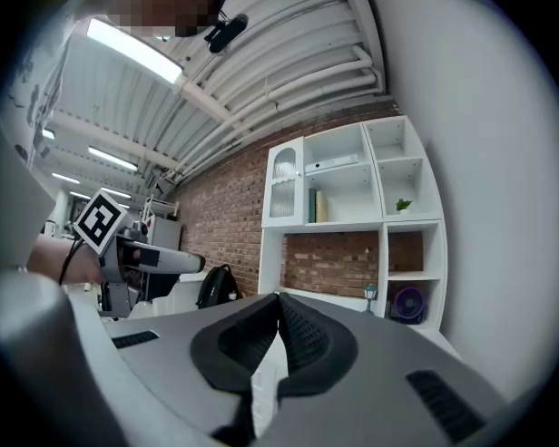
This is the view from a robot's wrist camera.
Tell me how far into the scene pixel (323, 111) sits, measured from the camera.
1.28 m
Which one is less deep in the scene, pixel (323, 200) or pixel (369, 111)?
Pixel (323, 200)
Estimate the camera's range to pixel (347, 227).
0.74 m
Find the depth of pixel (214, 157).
2.07 m
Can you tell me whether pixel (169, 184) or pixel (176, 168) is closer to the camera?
Pixel (176, 168)
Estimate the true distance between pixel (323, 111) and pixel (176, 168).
2.93 m
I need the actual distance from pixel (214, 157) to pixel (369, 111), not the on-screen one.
2.27 m
